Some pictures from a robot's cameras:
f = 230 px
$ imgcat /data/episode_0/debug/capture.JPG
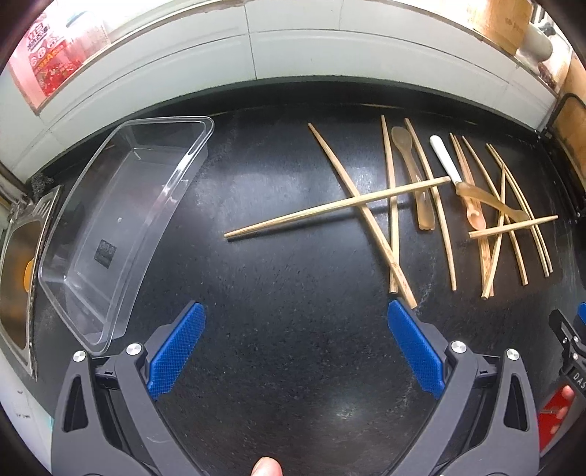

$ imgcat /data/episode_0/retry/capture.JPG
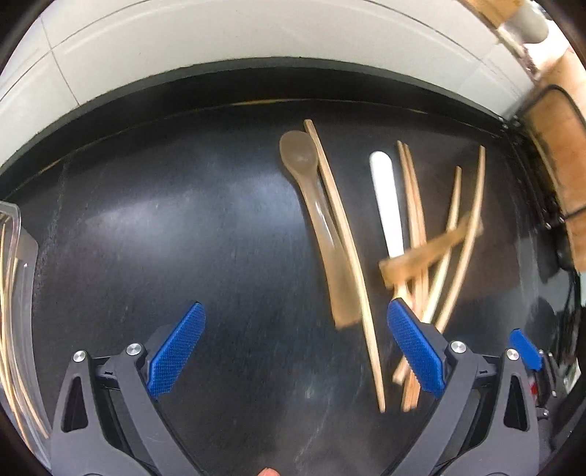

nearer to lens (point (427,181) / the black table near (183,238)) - The black table near (183,238)
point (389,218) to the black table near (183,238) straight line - 13.8 centimetres
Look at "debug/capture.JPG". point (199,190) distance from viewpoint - 21.8 centimetres
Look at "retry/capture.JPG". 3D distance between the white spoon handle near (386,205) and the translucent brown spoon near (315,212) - 5.5 centimetres
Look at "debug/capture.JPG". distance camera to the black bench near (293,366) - 15.0 centimetres
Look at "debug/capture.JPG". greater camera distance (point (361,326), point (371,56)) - Point (371,56)
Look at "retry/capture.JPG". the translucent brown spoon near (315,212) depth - 14.0 centimetres
